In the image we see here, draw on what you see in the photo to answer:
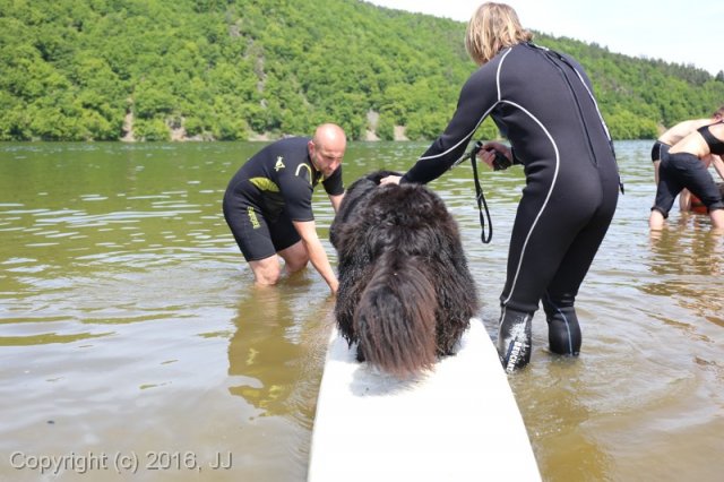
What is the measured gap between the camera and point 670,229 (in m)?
9.16

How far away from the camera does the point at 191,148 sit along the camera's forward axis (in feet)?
147

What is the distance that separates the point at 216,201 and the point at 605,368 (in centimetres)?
1046

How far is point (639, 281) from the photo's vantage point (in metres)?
5.95

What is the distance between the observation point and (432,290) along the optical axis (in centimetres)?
291

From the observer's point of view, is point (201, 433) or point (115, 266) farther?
point (115, 266)

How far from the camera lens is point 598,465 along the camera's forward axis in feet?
8.61

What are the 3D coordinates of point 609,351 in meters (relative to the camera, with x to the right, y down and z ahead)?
(1.63, 0.73, 4.01)

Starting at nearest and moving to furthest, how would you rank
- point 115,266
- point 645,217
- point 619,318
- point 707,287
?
point 619,318 → point 707,287 → point 115,266 → point 645,217

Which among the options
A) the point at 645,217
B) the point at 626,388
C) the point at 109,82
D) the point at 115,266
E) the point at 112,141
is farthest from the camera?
the point at 109,82

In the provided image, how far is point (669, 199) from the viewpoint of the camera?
9031 mm

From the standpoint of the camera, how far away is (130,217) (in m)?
10.6

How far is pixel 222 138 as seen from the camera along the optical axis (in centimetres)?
7875

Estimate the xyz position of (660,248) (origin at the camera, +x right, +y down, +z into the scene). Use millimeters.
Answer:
(3754, 93, 7680)

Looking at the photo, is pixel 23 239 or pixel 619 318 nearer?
pixel 619 318

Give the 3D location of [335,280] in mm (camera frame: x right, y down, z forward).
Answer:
(-231, 339, 5297)

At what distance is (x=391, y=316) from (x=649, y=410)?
151 cm

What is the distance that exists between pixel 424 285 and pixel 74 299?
3.87m

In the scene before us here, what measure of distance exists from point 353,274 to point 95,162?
2659 centimetres

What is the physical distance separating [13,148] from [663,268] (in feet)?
142

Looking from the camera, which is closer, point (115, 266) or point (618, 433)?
point (618, 433)

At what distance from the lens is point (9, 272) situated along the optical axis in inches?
255

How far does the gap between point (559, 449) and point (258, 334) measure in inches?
97.3
